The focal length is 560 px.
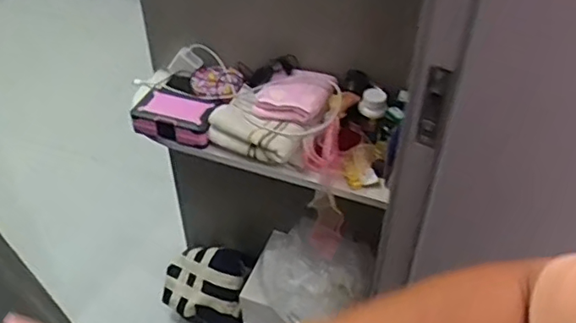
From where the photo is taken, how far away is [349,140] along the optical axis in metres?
0.981

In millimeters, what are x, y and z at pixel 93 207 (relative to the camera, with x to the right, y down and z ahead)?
(-702, 166, 2062)

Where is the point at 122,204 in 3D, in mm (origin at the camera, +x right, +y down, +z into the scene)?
(-600, 155, 2066)

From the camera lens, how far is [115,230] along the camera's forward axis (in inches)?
82.20

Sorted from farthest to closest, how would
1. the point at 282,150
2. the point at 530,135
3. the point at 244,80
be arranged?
the point at 244,80 → the point at 282,150 → the point at 530,135

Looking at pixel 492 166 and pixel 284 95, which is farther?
pixel 284 95

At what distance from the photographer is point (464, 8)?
902mm

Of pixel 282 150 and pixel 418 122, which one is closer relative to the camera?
pixel 418 122

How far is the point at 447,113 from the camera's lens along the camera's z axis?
67.2 cm

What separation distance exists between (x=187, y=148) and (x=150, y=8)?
0.299 m

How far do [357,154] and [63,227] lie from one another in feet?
4.793

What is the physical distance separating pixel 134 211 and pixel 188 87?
1.112 meters

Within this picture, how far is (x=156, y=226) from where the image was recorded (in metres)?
2.087

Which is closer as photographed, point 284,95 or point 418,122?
point 418,122

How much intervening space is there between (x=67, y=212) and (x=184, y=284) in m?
0.756

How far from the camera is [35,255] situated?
2.038 m

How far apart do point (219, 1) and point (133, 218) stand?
1225mm

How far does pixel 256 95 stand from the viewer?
100.3 cm

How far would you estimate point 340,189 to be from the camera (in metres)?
0.944

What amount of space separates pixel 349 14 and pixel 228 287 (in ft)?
2.552

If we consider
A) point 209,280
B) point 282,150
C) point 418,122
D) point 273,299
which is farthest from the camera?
point 209,280

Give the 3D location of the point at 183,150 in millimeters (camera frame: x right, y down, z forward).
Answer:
(-190, -21, 1034)

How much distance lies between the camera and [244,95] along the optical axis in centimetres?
103.8
